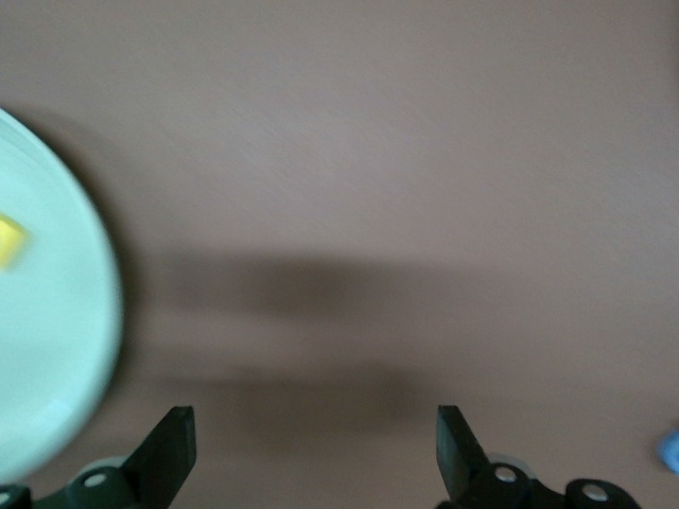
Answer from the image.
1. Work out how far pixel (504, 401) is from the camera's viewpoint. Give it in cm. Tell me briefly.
In this image, the depth of pixel (504, 401) is roughly 24 cm.
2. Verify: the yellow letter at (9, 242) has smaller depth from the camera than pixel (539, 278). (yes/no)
Yes
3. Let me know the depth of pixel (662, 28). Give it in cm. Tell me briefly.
Measured from the camera, pixel (662, 28) is 22 cm away.
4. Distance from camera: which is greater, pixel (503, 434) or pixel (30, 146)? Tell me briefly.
Of pixel (503, 434) and pixel (30, 146), the one farther from the camera is pixel (503, 434).
